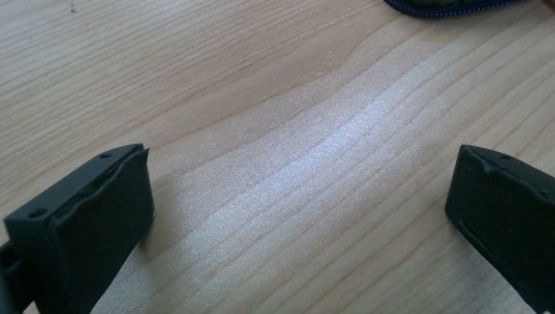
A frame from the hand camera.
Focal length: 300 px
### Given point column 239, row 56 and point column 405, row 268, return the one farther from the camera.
point column 239, row 56

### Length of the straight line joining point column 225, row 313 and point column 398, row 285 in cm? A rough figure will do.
approximately 5 centimeters

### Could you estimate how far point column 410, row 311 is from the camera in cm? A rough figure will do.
approximately 9 centimeters

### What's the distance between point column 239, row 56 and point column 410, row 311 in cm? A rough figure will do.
approximately 11 centimeters

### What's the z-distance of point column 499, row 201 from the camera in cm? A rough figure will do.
approximately 7 centimeters

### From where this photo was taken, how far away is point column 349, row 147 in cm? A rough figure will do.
approximately 11 centimeters

